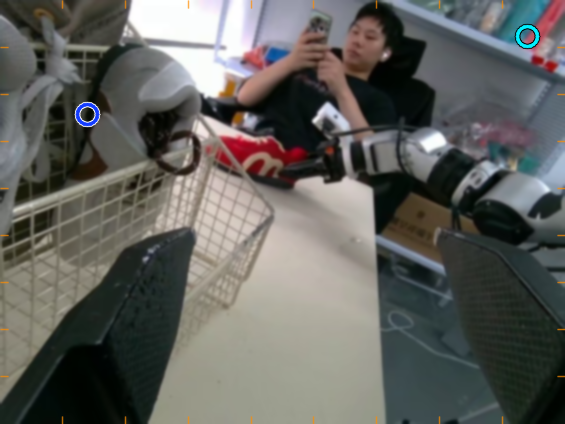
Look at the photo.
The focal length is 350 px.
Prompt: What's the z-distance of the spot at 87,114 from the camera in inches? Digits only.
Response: 8.2

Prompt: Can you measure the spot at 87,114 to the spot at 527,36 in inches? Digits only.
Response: 64.3

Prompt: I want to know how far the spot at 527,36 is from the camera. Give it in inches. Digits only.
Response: 51.5

